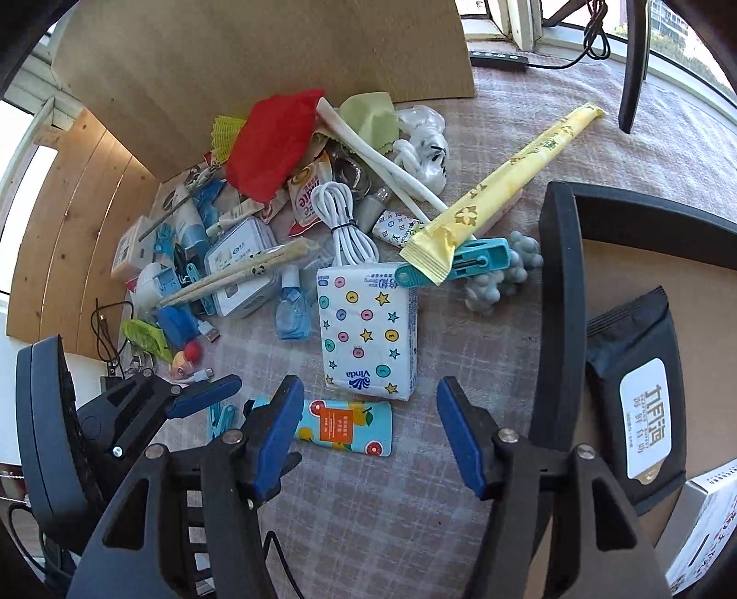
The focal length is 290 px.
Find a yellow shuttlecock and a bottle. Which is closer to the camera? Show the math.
Yellow shuttlecock: at (226, 127), depth ≈ 23.0 cm
Bottle: at (293, 310), depth ≈ 18.8 cm
Compare the depths: 18.8 < 23.0
Closer: bottle
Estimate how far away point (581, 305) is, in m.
0.10
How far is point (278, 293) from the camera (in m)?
0.21
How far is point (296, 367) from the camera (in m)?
0.20
